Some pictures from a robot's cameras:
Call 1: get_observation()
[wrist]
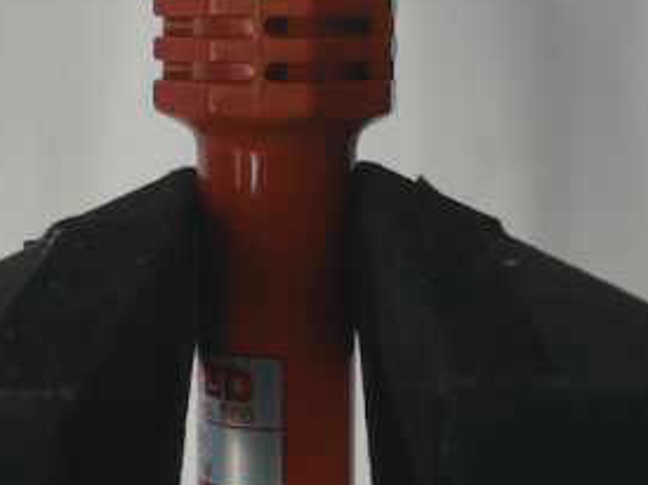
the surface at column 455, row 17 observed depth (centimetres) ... 21.8
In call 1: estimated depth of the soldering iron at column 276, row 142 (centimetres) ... 15.0
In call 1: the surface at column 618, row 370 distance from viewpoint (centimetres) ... 9.2
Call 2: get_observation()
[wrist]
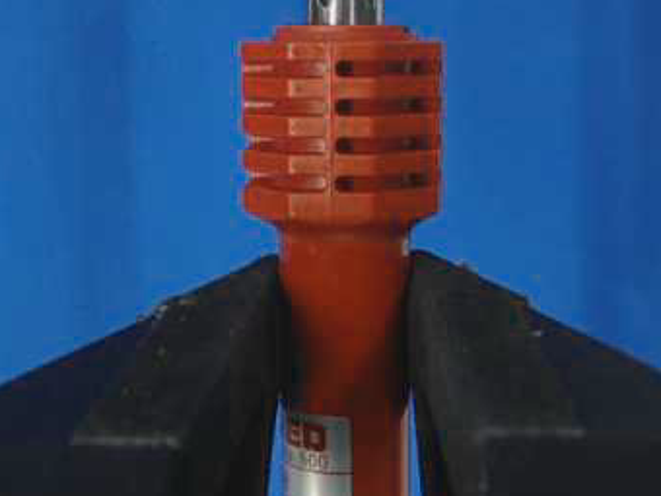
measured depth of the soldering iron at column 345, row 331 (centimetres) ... 15.1
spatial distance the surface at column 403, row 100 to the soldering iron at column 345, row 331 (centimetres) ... 2.8
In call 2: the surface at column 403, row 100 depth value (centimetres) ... 14.9
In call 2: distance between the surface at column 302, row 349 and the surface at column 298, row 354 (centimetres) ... 0.1
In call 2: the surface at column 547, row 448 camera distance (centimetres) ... 8.4
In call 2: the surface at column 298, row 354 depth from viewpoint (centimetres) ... 15.3
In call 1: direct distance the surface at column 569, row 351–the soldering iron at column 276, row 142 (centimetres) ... 6.0
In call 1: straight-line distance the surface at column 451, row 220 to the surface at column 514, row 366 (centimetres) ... 3.9
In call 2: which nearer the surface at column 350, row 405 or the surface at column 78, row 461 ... surface at column 78, row 461
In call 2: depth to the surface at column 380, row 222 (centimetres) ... 14.8
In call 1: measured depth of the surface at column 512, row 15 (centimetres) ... 21.9
